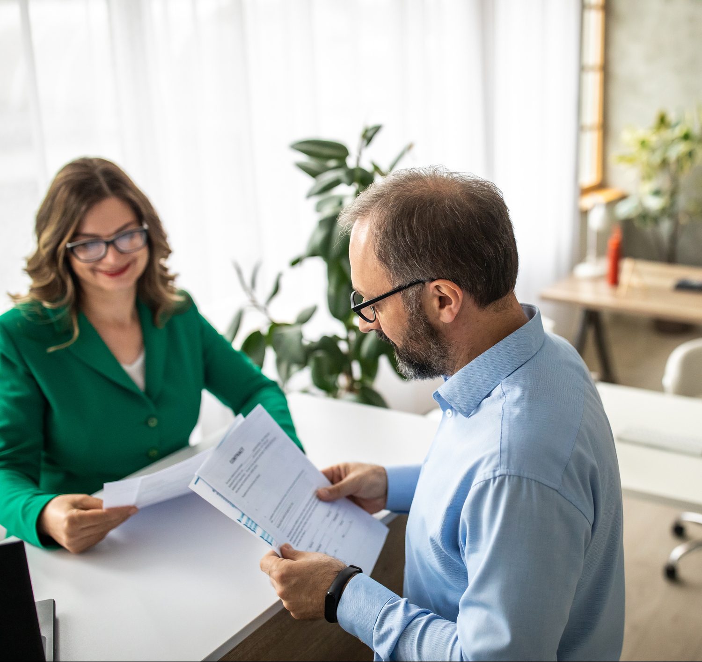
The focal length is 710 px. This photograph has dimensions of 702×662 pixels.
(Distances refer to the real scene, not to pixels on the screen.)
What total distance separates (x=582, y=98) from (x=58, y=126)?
435 centimetres

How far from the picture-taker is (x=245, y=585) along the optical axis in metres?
1.36

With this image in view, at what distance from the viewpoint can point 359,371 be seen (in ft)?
10.2

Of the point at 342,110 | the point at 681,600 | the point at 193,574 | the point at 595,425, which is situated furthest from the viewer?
the point at 342,110

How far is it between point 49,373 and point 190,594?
70cm

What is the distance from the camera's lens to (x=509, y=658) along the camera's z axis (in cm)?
91

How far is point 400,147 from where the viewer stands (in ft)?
12.5

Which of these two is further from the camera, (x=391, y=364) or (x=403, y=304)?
(x=391, y=364)

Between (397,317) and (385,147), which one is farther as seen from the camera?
(385,147)

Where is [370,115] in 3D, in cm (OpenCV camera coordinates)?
(10, -107, 354)

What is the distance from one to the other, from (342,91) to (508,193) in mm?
1834

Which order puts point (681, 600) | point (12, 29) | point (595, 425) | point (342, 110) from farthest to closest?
point (342, 110) > point (681, 600) > point (12, 29) > point (595, 425)

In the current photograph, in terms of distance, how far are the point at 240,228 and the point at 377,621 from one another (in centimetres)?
215

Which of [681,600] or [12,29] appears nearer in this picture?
[12,29]

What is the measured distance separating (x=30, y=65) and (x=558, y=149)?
3.83m

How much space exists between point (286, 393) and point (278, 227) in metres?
0.83

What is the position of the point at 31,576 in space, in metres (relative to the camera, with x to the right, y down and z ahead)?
(-0.62, 0.47, 1.38)

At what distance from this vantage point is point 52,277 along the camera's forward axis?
69.0 inches

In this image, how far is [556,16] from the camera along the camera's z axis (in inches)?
191

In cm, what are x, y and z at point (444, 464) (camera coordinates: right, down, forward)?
(15, 21, 110)

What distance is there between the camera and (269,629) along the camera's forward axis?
4.38ft

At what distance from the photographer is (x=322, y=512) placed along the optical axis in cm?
143

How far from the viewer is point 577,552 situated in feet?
3.09
